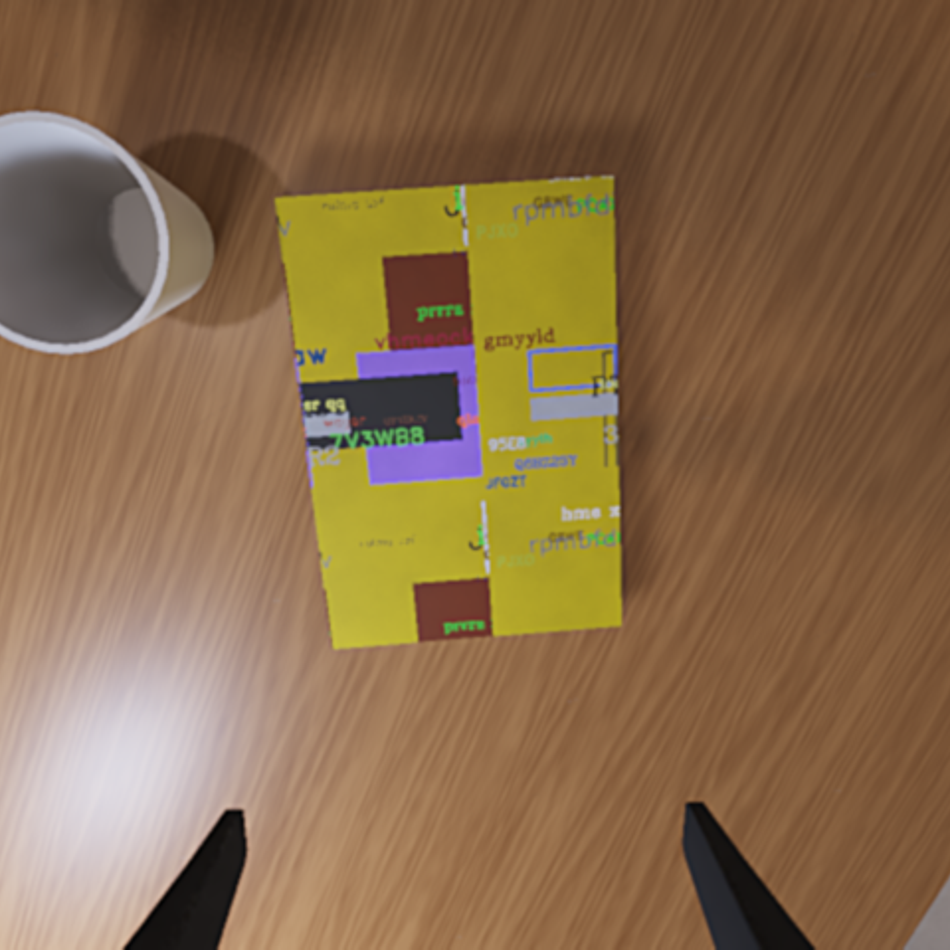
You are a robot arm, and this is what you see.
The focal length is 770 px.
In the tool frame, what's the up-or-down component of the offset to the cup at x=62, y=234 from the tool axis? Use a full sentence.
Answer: The up/down move of the end effector in its own frame that lines it up with the cup at x=62, y=234 is 9 centimeters up.
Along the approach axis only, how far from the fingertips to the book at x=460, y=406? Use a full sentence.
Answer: Counting only the direction the gripper points, the book at x=460, y=406 is ahead of the jaw tips by 29 centimeters.
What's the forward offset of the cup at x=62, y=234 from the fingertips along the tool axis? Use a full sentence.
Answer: The gripper's remaining advance to be level with the cup at x=62, y=234 is 27 centimeters.
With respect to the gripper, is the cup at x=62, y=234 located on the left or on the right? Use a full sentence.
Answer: Horizontally, the cup at x=62, y=234 is offset from the gripper to the left.
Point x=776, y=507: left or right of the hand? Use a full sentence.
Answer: To center on point x=776, y=507, the arm must translate right.
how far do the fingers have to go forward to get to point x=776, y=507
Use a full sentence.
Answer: Measured along the approach axis, the fingertips are short of point x=776, y=507 by 31 centimeters.
